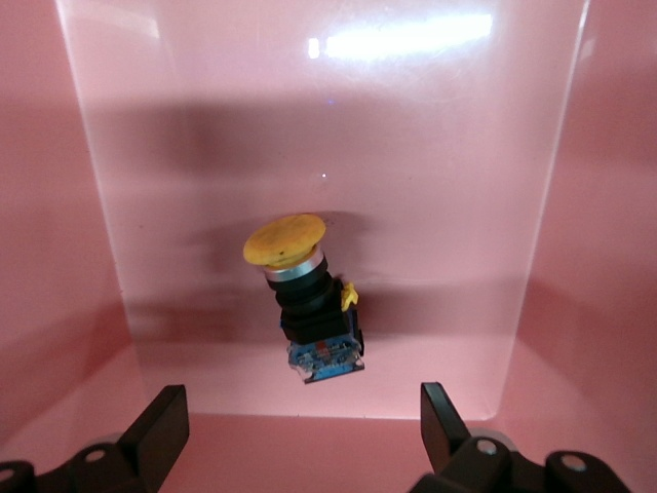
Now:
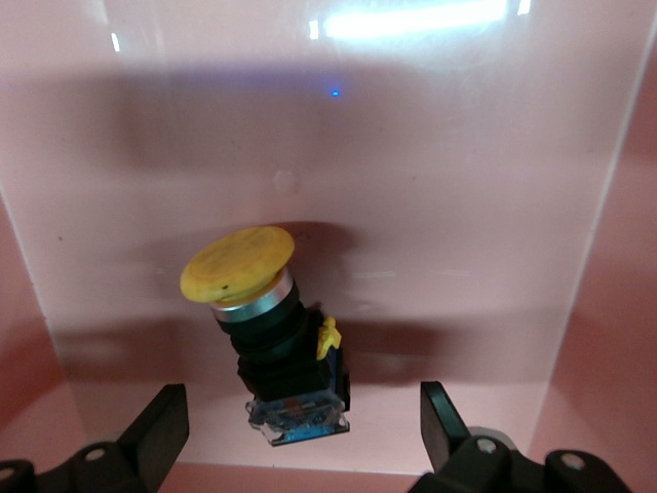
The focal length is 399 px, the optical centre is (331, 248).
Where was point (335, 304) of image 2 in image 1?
[352, 275]
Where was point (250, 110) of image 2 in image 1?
[292, 130]
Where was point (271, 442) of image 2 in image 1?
[304, 380]
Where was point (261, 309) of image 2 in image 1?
[301, 272]
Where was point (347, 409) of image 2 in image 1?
[362, 353]
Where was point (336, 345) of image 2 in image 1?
[355, 301]
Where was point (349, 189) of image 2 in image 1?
[363, 187]
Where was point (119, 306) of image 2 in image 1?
[182, 280]
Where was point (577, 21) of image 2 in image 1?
[520, 70]
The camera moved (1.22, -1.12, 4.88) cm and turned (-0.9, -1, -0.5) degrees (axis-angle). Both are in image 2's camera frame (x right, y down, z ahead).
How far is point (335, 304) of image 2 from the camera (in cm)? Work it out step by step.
In image 1: (352, 275)
Lens distortion: small
Without the rotation = (352, 275) rotated by (0.9, 1, 0.5) degrees = (359, 269)
Parallax in y = 269 − 304 = -35 px
Pixels from centre = 269 − 248 = 21 px
Depth = (focal length × move down − pixels from centre × move ahead) ÷ parallax = (399 × (-1.12) − 21 × 4.88) ÷ (-35) = (-446.88 − 102.48) ÷ (-35) = -549.36 ÷ (-35) = 15.7 cm
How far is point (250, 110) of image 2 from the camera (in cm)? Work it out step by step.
In image 1: (292, 130)
Lens distortion: small
Without the rotation = (292, 130) rotated by (0.9, 1, 0.5) degrees = (300, 123)
Parallax in x = 300 − 250 = 50 px
Pixels from centre = 300 − 331 = -31 px
Depth = (focal length × move right − pixels from centre × move ahead) ÷ parallax = (399 × 1.22 − (-31) × 4.88) ÷ 50 = (486.78 − (-151.28)) ÷ 50 = 638.06 ÷ 50 = 12.8 cm
